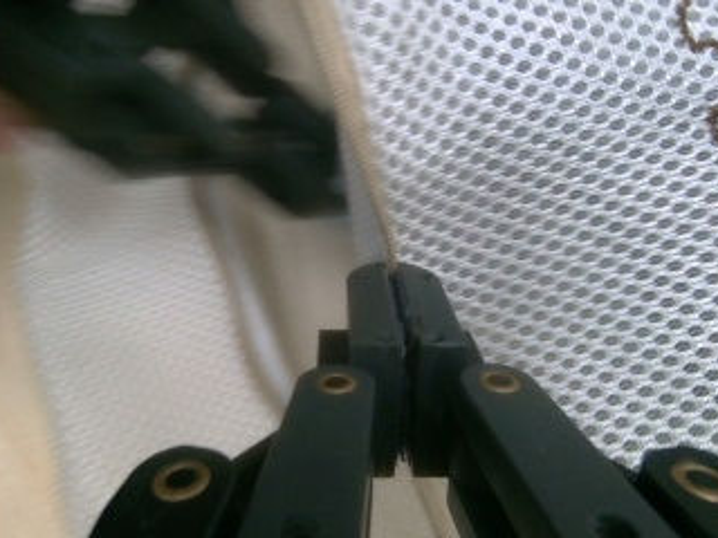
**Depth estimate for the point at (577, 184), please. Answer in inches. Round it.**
5 inches.

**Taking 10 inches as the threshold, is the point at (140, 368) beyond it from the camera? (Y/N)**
N.

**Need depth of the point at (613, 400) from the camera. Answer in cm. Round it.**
13 centimetres.

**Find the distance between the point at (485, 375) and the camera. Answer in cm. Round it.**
7 centimetres.

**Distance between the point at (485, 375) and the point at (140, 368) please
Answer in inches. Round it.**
5 inches.

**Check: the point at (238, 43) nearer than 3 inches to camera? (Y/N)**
N.

